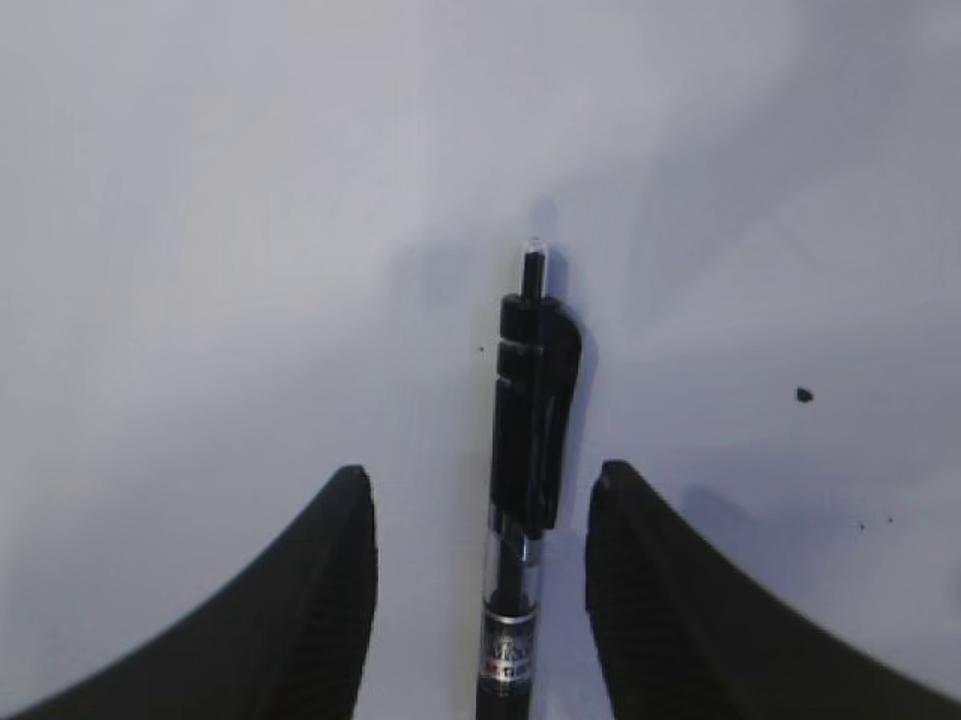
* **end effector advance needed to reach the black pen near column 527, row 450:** 0.02 m
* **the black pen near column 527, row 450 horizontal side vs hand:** Right
